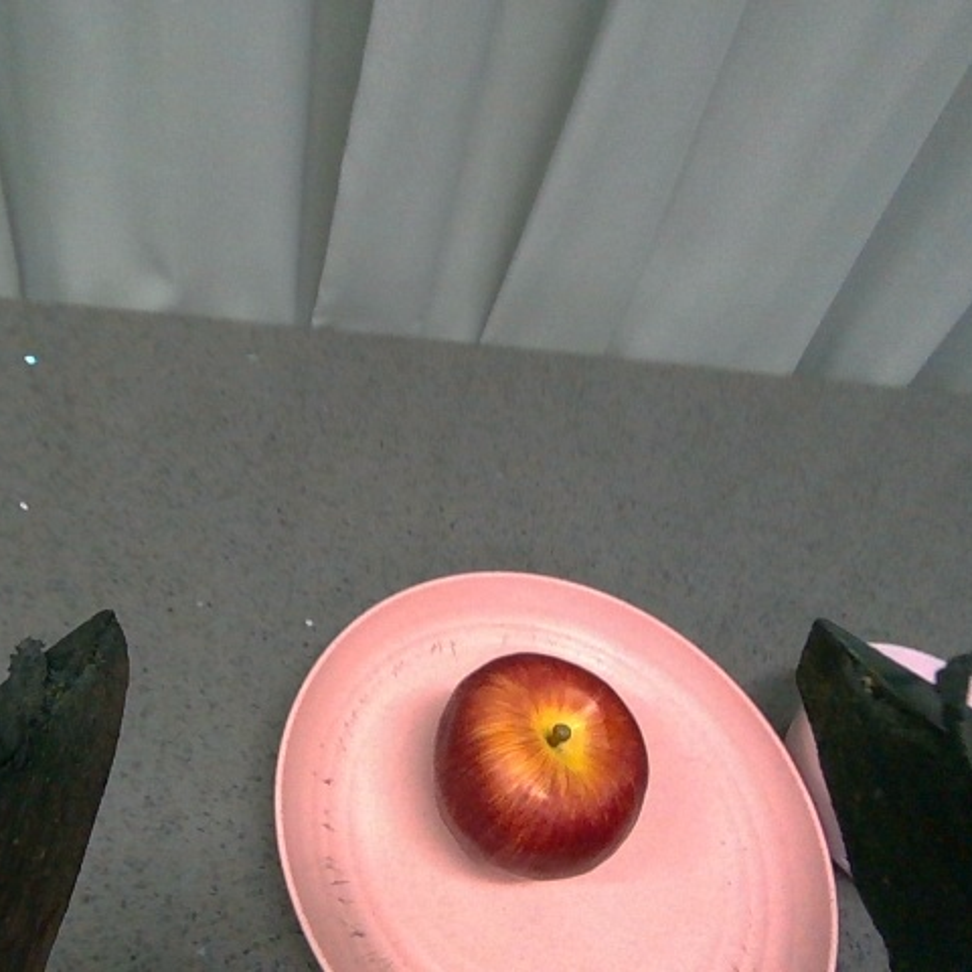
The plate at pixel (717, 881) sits 30 cm from the gripper's fingertips.
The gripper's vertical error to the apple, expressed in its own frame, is 15 cm down.
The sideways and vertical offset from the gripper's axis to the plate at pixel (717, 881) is 13 cm right and 24 cm down.
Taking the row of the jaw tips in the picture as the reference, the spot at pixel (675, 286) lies above it.
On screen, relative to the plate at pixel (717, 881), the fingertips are higher.
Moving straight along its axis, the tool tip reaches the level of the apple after 12 cm.
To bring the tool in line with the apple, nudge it right.
